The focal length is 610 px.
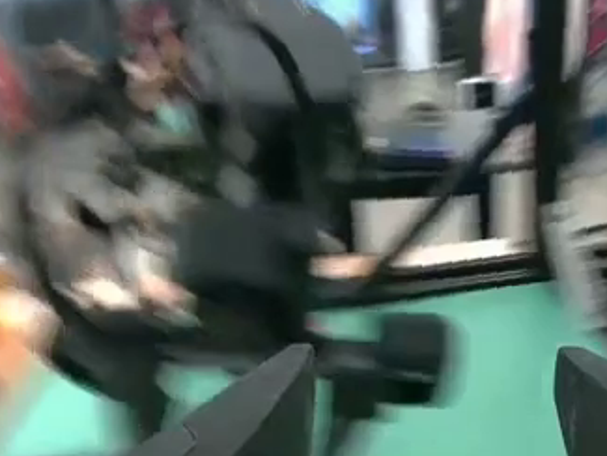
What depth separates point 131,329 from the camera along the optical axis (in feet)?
0.90

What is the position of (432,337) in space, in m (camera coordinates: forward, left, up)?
(0.250, -0.055, -0.046)

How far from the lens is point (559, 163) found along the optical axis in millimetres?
650

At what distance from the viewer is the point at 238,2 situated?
11.02 inches

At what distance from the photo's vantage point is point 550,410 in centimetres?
46.7

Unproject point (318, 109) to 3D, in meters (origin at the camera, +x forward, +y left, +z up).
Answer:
(0.259, -0.007, 0.050)

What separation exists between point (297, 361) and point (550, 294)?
62.3 centimetres

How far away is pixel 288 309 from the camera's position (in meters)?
0.25

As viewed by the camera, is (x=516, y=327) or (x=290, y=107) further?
(x=516, y=327)

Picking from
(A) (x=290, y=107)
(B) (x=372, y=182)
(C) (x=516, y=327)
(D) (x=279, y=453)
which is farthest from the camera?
(B) (x=372, y=182)

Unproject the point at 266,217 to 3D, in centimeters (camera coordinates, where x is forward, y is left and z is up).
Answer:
(23.8, 1.3, 0.4)

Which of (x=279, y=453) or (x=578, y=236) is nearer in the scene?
(x=279, y=453)

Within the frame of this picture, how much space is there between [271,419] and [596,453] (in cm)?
4.9

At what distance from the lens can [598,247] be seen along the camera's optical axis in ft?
2.30

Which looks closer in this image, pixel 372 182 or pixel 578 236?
pixel 578 236

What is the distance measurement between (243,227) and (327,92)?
0.07 metres

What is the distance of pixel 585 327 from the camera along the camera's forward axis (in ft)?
1.89

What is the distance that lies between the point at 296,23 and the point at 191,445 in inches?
9.18

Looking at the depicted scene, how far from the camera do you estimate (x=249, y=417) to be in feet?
0.25

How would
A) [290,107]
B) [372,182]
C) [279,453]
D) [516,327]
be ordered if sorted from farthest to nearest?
[372,182] > [516,327] > [290,107] > [279,453]

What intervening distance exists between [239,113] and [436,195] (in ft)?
1.47

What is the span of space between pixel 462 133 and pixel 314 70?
897mm

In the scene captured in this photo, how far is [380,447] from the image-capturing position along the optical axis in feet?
1.52
